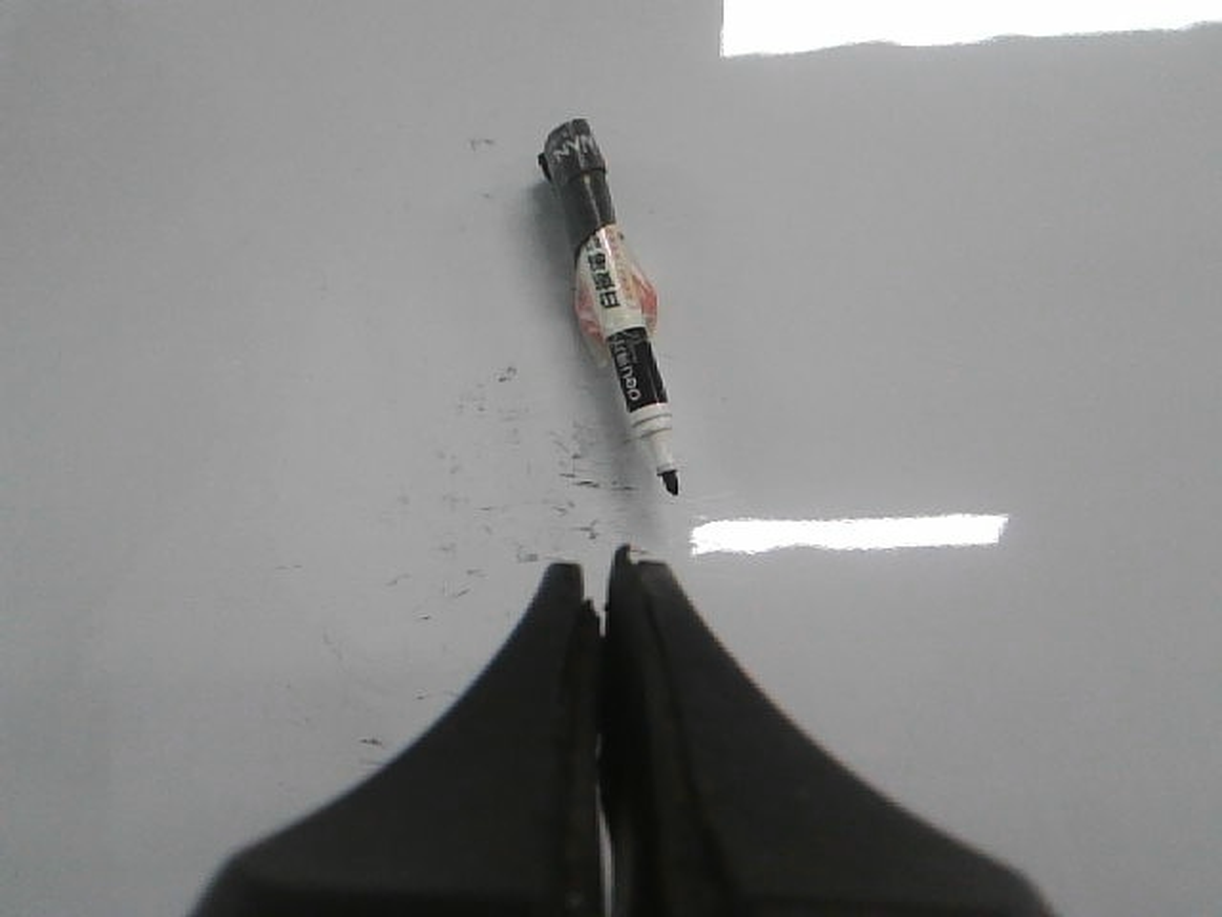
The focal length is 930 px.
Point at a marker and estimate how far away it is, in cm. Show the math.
Location: (617, 300)
Endpoints: (570, 120), (659, 476)
Apparent size = √((659 − 570)² + (476 − 120)²) = 367 px
True size ≈ 13.0 cm
Distance from the camera = focal length × true size ÷ apparent size = 930 × 13.0 ÷ 367 = 32.9 cm
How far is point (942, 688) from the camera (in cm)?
32.0
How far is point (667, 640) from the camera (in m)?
0.098
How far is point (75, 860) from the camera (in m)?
0.318
